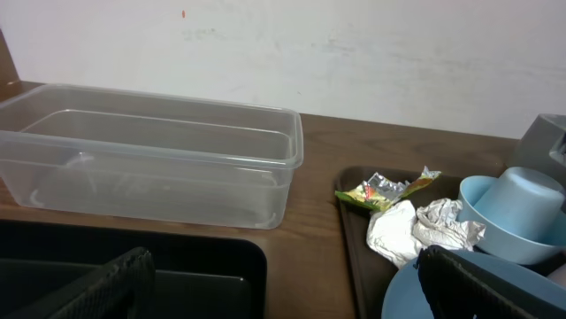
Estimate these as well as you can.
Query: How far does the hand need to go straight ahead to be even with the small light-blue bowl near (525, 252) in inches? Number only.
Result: 6.1
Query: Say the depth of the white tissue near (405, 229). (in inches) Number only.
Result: 12.3
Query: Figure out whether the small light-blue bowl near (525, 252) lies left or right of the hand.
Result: right
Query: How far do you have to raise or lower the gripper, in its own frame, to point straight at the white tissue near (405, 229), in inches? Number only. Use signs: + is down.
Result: 5.3
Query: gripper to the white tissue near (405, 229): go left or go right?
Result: right
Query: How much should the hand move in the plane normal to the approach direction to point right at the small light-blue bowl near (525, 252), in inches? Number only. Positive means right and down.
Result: [10.0, 5.7]
